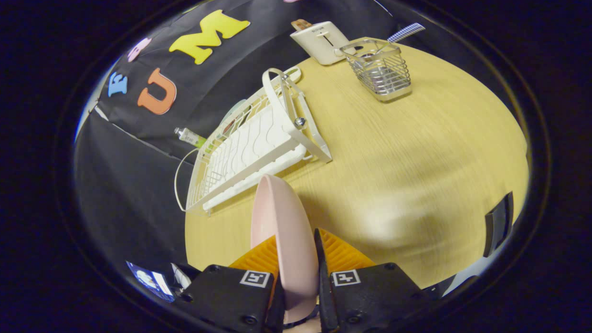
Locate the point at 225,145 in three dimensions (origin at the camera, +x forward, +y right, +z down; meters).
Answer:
(0.464, -0.231, -0.079)

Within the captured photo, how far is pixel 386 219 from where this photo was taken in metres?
0.140

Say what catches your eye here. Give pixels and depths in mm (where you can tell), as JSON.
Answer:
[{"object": "wire basket", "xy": [381, 67]}, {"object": "white dish rack", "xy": [253, 142], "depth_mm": 366}, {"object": "pale pink plate", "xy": [283, 224]}, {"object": "small tube", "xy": [190, 137], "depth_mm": 523}, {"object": "wooden table", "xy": [413, 167], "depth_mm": 142}, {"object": "checked cloth", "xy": [406, 31]}]

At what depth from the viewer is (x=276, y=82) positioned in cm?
29.9

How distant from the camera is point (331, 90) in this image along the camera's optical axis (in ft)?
0.941

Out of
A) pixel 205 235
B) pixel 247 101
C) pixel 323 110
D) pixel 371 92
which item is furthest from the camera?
pixel 205 235

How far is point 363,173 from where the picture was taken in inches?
7.14

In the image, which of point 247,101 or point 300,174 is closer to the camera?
point 300,174

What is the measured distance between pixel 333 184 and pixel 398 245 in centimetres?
12.7

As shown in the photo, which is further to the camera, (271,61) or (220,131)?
(271,61)

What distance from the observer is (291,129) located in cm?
14.9

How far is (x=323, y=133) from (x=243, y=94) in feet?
2.055

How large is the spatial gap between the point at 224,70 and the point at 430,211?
863mm

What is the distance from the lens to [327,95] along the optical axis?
0.289 m

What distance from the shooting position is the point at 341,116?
241 mm

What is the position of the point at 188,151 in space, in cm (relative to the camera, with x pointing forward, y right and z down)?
(87.9, -75.1, -12.6)

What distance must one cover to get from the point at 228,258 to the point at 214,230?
0.119 m

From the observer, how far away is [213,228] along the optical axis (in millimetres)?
371
